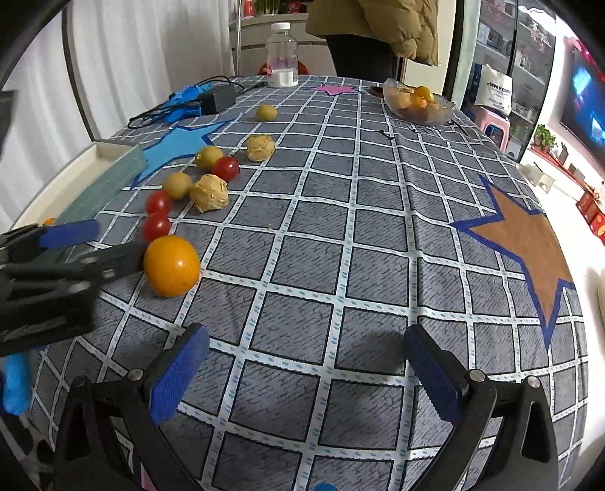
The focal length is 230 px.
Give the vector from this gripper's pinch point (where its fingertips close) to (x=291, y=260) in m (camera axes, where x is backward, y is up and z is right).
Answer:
(-0.010, 0.035, -0.009)

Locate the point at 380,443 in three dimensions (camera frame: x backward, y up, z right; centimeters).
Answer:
(-7.9, -8.6, 3.5)

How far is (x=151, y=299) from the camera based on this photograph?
0.122 meters

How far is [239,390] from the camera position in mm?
96

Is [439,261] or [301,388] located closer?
[301,388]

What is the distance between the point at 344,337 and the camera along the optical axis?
0.112 meters

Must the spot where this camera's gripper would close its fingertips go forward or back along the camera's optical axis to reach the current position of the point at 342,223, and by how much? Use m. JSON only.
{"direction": "forward", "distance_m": 0.028}

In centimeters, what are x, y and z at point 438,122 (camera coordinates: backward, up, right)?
(-27.8, 21.4, 21.0)

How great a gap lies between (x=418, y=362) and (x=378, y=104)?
40.7cm

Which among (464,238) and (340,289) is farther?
(464,238)

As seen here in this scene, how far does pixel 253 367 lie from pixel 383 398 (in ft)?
0.212

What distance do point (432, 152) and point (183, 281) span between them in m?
0.285

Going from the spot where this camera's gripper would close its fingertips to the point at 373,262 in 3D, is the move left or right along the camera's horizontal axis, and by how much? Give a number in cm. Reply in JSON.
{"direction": "right", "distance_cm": 4.1}

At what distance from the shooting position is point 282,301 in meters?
0.124

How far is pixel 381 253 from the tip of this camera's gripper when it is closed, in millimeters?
63

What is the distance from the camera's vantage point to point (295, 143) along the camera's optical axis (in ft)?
0.748

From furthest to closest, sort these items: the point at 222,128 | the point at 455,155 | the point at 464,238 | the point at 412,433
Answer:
the point at 222,128
the point at 455,155
the point at 464,238
the point at 412,433

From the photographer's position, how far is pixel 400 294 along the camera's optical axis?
125 millimetres

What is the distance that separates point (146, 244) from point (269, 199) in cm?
9.6

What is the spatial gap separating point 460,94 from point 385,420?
1.689 m

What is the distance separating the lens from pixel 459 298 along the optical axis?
12.2cm

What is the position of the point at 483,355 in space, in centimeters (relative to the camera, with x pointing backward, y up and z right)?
(-9.9, -5.8, 10.6)

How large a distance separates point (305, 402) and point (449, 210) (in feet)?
0.588

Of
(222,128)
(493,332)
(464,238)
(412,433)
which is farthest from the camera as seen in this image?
(222,128)

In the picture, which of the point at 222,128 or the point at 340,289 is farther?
the point at 222,128

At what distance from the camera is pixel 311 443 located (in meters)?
0.081

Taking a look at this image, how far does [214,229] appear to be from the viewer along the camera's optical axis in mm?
153
